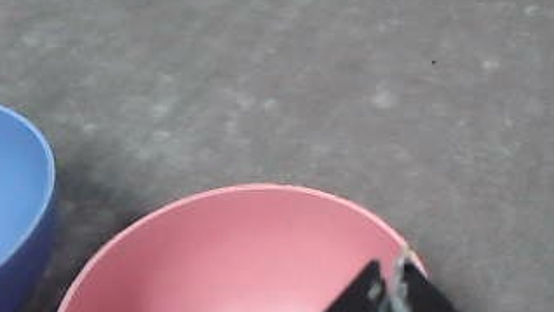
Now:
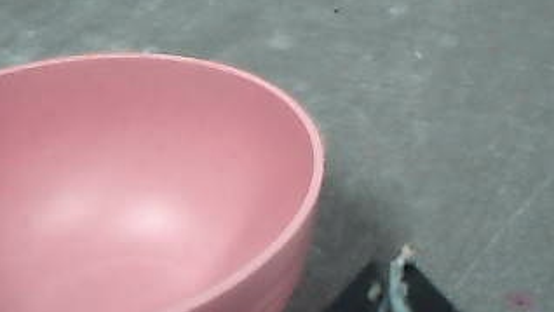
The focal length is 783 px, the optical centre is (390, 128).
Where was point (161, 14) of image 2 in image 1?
[278, 59]
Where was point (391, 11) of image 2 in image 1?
[484, 65]
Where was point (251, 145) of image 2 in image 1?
hidden
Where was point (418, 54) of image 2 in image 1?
[508, 122]
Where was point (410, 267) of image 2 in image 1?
on the gripper
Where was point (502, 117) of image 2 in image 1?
out of view
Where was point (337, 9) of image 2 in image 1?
[435, 60]
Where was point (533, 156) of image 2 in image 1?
out of view
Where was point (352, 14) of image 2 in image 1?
[449, 67]
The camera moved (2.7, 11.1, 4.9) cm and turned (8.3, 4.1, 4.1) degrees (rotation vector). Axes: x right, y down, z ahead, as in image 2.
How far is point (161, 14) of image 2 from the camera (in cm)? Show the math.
Match in image 1: (278, 59)
Lens distortion: small
Without the rotation = (278, 59) rotated by (-8.3, -4.1, -4.1) degrees = (220, 183)
Parallax in y = 183 - 14 = 169 px
Pixels from centre = 183 - 128 = 55 px
Depth = (focal length * move down - pixels from centre * move ahead) / parallax = (783 * 11.1 - 55 * 4.9) / 169 = (8691.3 - 269.5) / 169 = 8421.8 / 169 = 49.8 cm
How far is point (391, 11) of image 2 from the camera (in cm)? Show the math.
Match in image 1: (484, 65)
Lens distortion: small
Without the rotation = (484, 65) rotated by (-8.3, -4.1, -4.1) degrees = (427, 174)
Parallax in y = 174 - 11 = 163 px
Pixels from centre = 174 - 128 = 46 px
Depth = (focal length * move down - pixels from centre * move ahead) / parallax = (783 * 11.1 - 46 * 4.9) / 163 = (8691.3 - 225.4) / 163 = 8465.9 / 163 = 51.9 cm
